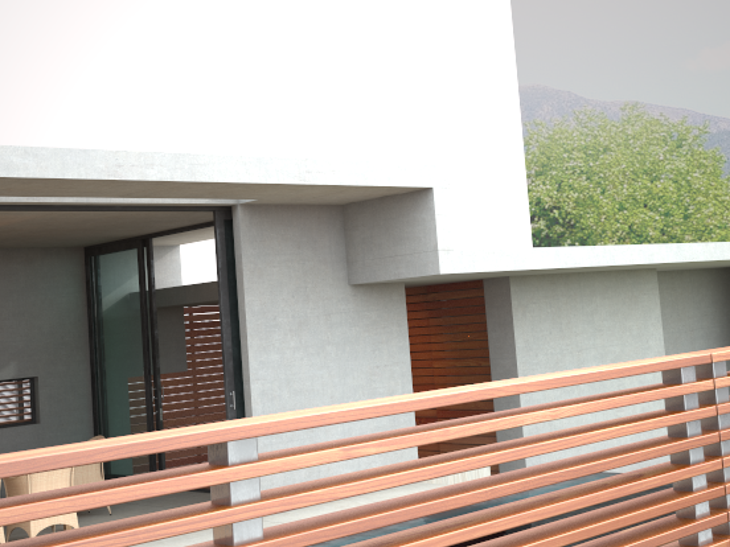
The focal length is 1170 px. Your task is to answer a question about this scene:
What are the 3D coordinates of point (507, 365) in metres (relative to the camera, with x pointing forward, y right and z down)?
(15.27, 1.86, 1.20)

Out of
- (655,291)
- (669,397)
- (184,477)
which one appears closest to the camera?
(184,477)

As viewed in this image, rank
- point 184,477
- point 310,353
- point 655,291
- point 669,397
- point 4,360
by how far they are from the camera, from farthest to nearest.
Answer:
point 655,291 > point 4,360 > point 310,353 > point 669,397 > point 184,477

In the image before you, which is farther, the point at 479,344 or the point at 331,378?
the point at 479,344

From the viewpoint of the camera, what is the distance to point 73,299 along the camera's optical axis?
16456 mm

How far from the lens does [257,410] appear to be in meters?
12.4

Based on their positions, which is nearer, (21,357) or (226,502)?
(226,502)

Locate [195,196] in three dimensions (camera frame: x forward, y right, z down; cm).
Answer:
(1148, -164, -76)

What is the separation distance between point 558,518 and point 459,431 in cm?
810

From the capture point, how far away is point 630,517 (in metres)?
3.44

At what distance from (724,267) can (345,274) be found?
1044 cm

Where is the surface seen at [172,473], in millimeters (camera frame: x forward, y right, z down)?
(2539, -404, 421)

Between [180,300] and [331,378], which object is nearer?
[331,378]

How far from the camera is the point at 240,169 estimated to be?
10.7 meters

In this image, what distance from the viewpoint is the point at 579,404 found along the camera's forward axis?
10.9ft

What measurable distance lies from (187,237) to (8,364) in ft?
9.27

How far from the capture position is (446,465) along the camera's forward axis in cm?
297

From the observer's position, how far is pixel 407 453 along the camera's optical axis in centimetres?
1377

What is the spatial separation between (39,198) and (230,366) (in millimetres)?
2753

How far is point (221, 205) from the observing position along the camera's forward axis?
12505 millimetres

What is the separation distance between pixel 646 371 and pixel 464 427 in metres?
0.81

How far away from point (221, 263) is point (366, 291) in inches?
73.9

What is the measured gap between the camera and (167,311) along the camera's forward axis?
17.4m
